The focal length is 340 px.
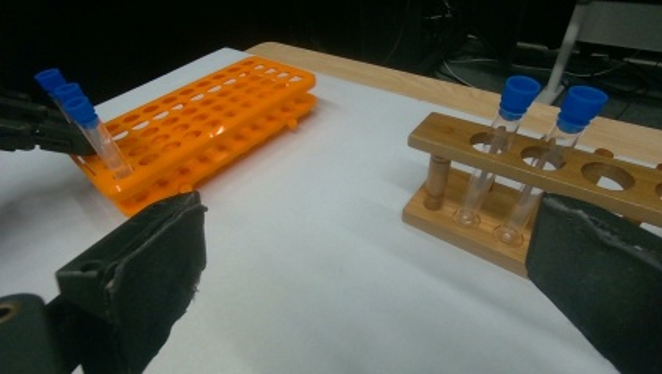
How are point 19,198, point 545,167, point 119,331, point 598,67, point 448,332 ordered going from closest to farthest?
point 119,331, point 545,167, point 448,332, point 19,198, point 598,67

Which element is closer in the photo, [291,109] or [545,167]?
[545,167]

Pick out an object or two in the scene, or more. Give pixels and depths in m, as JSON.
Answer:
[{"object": "wooden rack", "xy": [547, 167], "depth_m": 0.185}]

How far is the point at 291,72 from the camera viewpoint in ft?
1.313

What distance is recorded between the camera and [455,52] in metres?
1.966

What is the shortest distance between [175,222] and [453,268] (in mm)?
215

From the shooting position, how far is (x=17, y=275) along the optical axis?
278mm

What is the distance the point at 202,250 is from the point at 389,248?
197 mm

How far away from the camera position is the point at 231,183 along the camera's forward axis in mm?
335

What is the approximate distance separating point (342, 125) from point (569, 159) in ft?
0.798

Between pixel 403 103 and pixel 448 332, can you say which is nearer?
pixel 448 332

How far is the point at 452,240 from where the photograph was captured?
253 millimetres

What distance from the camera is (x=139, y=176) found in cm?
28.1

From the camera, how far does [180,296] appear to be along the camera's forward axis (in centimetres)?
7.2

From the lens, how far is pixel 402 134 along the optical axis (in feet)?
1.198

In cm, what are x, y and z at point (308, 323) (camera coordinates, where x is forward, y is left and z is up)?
(22.2, 1.4, -9.0)

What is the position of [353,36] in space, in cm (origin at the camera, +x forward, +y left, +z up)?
(155.1, -10.7, 68.8)

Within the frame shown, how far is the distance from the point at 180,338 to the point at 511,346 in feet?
0.679
